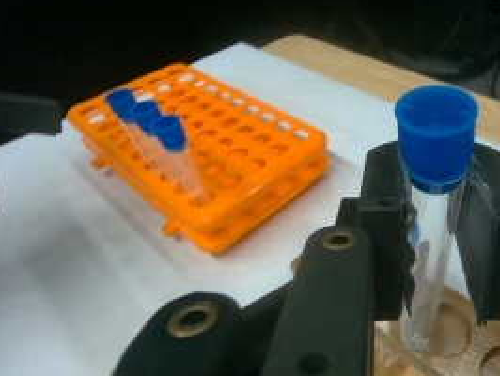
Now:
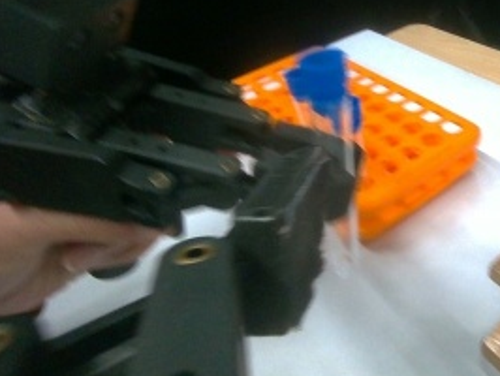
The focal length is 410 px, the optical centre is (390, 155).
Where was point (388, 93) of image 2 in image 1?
[244, 105]
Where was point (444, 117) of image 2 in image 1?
[294, 126]
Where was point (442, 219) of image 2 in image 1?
[297, 223]
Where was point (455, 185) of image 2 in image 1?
[312, 189]
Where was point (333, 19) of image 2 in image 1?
[224, 31]
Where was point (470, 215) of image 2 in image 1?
[324, 216]
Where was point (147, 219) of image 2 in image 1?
moved
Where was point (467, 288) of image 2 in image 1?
hidden
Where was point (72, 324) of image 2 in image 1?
out of view
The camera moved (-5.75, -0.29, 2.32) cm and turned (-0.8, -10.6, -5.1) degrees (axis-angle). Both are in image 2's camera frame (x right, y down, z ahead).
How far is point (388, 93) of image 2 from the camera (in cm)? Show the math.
Same point in image 1: (244, 105)
Lens distortion: small
Corrected for the turn = (244, 105) rotated by (0.8, 10.6, 5.1) degrees = (330, 93)
Parallax in x = 330 - 388 = -58 px
Pixels from centre = 330 - 390 = -60 px
Depth = (focal length * move right - pixels from centre * move ahead) / parallax = (410 * (-5.75) - (-60) * 2.32) / (-58) = (-2357.5 - (-139.2)) / (-58) = -2218.3 / (-58) = 38.2 cm
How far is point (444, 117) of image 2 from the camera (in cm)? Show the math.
Same point in image 1: (294, 126)
Lens distortion: small
Corrected for the turn = (294, 126) rotated by (0.8, 10.6, 5.1) degrees = (374, 116)
Parallax in x = 374 - 444 = -70 px
Pixels from centre = 374 - 390 = -16 px
Depth = (focal length * move right - pixels from centre * move ahead) / parallax = (410 * (-5.75) - (-16) * 2.32) / (-70) = (-2357.5 - (-37.12)) / (-70) = -2320.38 / (-70) = 33.1 cm
